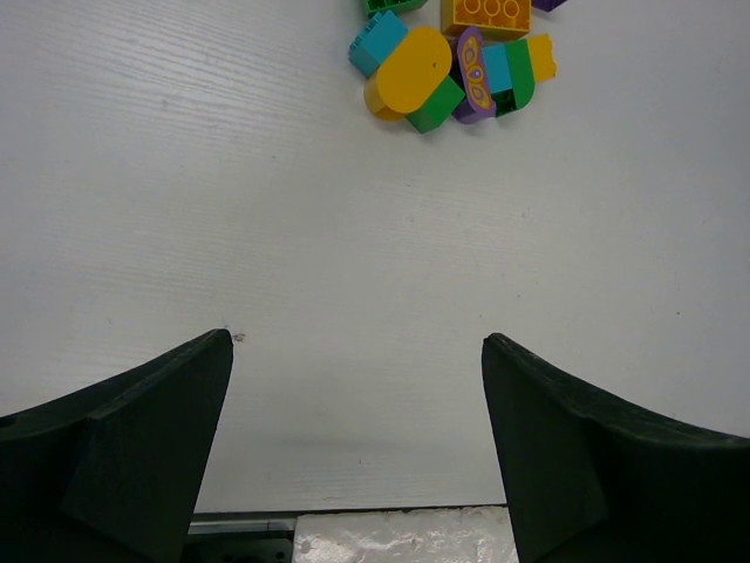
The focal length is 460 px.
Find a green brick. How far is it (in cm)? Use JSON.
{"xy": [428, 117], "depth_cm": 31.9}
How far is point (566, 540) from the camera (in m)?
0.084
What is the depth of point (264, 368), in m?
0.338
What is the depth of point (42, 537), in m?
0.068
